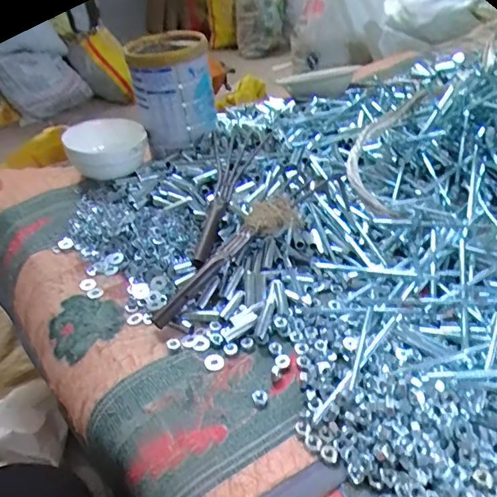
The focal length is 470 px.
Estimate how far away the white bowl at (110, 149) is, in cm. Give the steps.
Edges: (63, 148), (148, 148)
Real size ≈ 13.7 cm
Size in the image = 148 - 63 = 85 px
Depth = focal length · real size / size in the image = 470 · 13.7 / 85 = 75.8 cm
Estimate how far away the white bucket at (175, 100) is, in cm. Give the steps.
Edges: (161, 32), (190, 145)
Real size ≈ 19.3 cm
Size in the image = √((190 - 161)² + (145 - 32)²) = 117 px
Depth = focal length · real size / size in the image = 470 · 19.3 / 117 = 77.5 cm
